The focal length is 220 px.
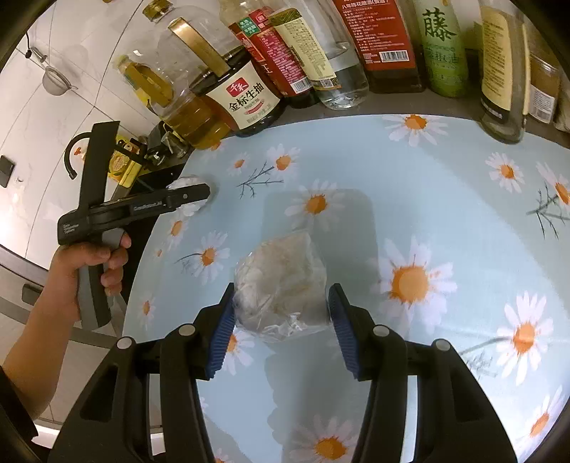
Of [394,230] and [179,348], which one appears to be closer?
[179,348]

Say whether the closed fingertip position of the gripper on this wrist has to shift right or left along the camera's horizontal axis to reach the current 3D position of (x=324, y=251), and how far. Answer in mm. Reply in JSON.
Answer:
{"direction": "right", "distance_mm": 32}

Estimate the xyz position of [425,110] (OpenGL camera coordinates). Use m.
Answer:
(0.148, 0.130, -0.162)

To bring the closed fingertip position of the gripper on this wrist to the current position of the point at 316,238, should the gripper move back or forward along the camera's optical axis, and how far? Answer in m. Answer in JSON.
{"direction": "forward", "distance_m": 0.048}

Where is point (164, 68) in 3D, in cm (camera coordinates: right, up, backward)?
(-17.9, 25.5, -22.1)

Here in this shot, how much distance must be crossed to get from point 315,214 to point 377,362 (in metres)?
0.139

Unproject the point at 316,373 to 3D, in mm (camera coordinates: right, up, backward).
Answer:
(24, -98, -133)

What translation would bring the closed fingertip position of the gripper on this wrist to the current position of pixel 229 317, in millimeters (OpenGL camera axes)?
(-26, -1, 34)

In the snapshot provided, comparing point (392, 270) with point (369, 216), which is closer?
point (392, 270)

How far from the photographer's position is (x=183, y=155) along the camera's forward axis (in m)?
0.412

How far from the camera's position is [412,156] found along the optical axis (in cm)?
15.6

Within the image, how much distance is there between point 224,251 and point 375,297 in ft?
0.515

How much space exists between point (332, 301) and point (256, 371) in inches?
4.10

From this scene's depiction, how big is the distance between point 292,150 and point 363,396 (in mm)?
244

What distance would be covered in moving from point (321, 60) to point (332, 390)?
0.923 feet

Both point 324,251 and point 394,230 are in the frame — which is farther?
point 324,251

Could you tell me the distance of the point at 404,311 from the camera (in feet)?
0.396

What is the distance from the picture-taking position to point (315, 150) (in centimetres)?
21.7

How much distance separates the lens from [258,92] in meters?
0.237

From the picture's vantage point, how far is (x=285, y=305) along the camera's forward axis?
0.094m

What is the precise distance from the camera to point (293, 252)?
0.109m

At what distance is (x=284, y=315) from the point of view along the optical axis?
0.093m

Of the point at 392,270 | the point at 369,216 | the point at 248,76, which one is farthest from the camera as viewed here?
the point at 248,76

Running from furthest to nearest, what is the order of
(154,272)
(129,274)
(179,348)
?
(129,274) → (154,272) → (179,348)

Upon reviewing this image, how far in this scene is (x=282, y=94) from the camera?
0.250 meters

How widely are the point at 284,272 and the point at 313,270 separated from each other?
0.051 ft

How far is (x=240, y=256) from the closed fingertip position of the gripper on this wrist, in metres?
0.094
